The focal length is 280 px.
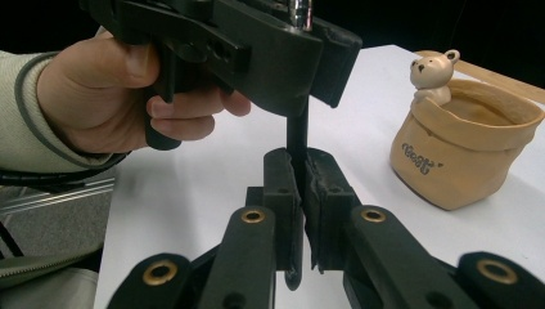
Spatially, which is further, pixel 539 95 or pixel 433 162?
pixel 539 95

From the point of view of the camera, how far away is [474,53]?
1283 mm

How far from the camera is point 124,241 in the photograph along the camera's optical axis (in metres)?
0.20

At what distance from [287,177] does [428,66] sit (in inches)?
6.78

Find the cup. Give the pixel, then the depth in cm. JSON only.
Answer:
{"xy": [422, 156], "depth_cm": 21.1}

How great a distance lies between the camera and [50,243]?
95.1 cm

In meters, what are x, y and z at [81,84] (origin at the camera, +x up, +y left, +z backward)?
(0.035, 0.096, -0.140)

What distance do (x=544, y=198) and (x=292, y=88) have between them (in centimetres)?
26.6

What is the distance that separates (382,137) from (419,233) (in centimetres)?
12.6

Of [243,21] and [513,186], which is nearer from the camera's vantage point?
[243,21]

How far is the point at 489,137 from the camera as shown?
0.575 feet

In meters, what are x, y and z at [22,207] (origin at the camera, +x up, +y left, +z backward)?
(-0.210, 0.975, -1.084)

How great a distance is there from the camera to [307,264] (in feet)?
0.61

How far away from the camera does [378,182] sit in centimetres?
24.5

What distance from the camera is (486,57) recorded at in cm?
127.4

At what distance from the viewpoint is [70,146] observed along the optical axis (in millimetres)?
183

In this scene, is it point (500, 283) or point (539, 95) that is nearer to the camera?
point (500, 283)

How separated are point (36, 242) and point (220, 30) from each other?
1.23m
